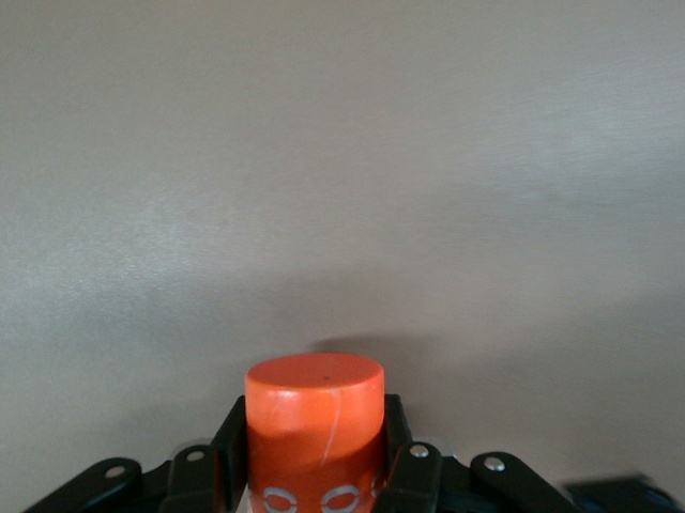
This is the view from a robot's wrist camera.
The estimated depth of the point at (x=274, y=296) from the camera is 17.1 cm.
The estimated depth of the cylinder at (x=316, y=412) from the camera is 11.7 cm.
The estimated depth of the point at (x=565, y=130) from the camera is 15.5 cm.
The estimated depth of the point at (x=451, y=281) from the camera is 16.3 cm.
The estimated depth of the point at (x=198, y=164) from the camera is 16.9 cm.
